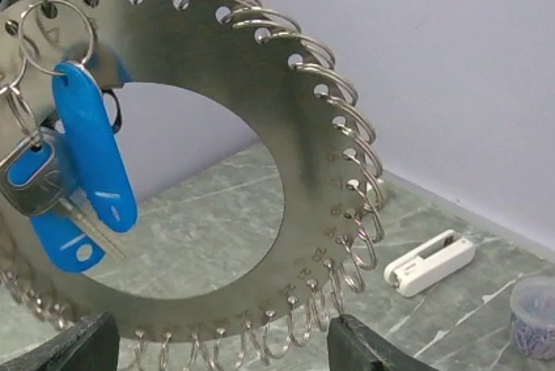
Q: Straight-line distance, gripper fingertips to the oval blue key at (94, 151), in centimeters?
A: 6.0cm.
